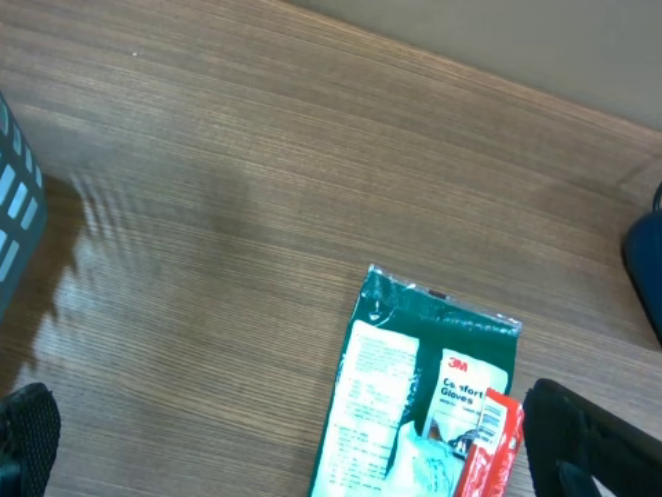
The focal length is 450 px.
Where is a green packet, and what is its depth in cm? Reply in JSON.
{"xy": [426, 352], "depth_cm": 34.2}
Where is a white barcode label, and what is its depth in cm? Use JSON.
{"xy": [491, 423], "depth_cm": 33.4}
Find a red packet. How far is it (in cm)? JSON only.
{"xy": [491, 453], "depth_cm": 32.8}
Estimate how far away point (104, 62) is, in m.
0.39
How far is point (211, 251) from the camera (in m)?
0.35
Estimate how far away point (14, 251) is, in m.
0.29
